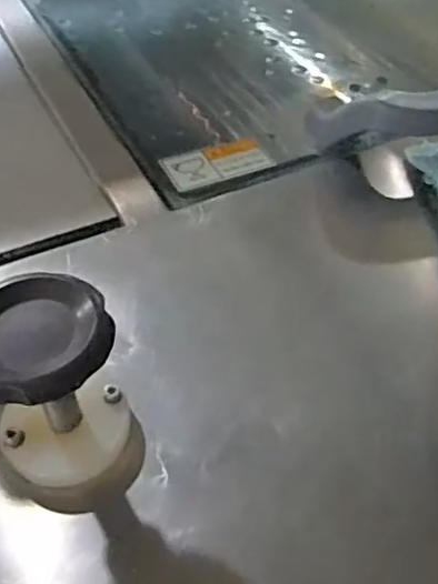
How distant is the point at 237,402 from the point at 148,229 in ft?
0.592

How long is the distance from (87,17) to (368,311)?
1.785 feet

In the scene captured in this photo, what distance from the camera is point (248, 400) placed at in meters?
0.414

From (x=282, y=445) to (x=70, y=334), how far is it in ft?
0.501

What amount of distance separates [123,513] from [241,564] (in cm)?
7.4

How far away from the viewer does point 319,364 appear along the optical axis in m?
0.426

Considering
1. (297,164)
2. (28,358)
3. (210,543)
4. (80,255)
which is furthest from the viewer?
(297,164)

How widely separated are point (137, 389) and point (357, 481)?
0.154 meters

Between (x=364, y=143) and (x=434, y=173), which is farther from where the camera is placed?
(x=364, y=143)

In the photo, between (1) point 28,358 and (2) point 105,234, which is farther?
(2) point 105,234

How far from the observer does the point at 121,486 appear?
37.3 centimetres

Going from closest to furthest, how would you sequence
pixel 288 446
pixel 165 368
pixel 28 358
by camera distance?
pixel 28 358, pixel 288 446, pixel 165 368

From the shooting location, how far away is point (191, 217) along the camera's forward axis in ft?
1.746

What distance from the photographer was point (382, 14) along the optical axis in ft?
3.040

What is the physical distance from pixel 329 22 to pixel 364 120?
0.465 metres

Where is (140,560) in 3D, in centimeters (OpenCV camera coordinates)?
(-4.1, 14.5, 34.6)

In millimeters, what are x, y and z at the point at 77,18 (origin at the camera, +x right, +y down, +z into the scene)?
(-170, -334, 772)

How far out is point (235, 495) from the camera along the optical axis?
367mm

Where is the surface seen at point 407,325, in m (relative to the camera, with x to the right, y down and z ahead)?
(0.142, 0.026, 0.453)

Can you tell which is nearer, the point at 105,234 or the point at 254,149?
the point at 105,234

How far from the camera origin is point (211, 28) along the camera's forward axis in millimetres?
774

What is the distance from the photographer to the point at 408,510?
36.5cm

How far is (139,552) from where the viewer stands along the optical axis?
1.144ft
